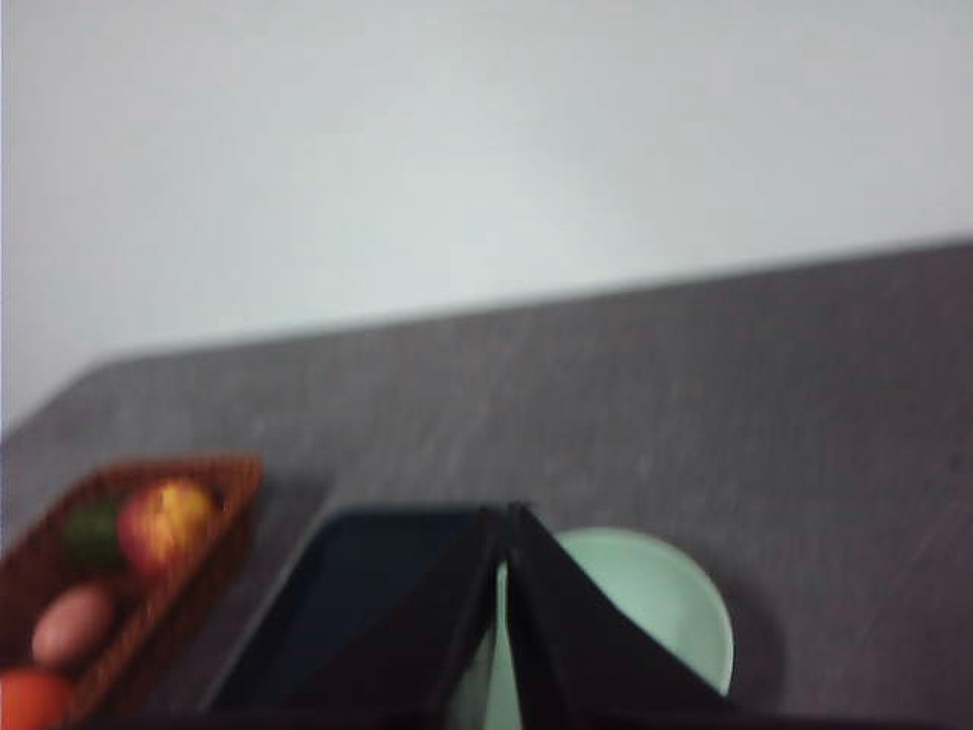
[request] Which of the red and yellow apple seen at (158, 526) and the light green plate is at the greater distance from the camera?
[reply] the red and yellow apple
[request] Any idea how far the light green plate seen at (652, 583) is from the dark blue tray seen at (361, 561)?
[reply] around 0.220 metres
